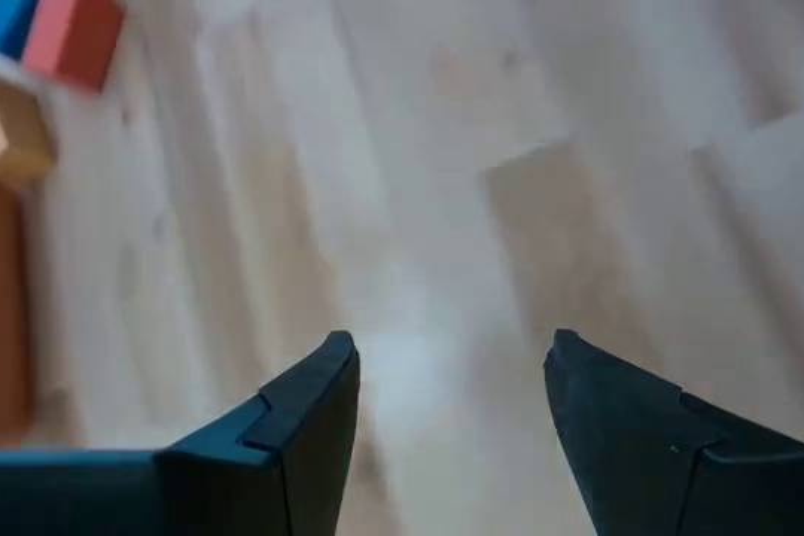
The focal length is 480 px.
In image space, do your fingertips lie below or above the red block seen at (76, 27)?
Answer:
Below
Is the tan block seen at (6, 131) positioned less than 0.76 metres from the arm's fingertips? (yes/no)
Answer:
Yes
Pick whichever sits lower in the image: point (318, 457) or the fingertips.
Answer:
Point (318, 457)
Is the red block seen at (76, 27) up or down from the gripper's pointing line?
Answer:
Up
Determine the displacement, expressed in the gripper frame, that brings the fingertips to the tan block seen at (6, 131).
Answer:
Left: 0.252 metres, then up: 0.037 metres, then forward: 0.201 metres
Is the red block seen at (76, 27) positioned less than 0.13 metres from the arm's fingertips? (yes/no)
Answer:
No
